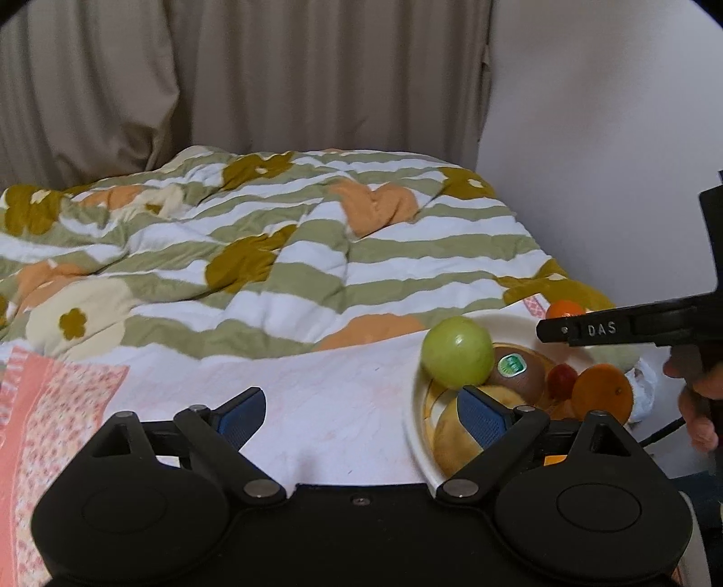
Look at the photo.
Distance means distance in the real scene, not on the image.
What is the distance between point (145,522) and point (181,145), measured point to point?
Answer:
Approximately 1322 millimeters
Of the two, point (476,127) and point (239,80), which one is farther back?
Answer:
Point (476,127)
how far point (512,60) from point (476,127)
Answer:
Approximately 329 millimeters
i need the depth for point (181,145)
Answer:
Approximately 1002 millimeters
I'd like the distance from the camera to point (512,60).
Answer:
Approximately 797 millimeters
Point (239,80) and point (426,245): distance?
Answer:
Approximately 902 millimeters
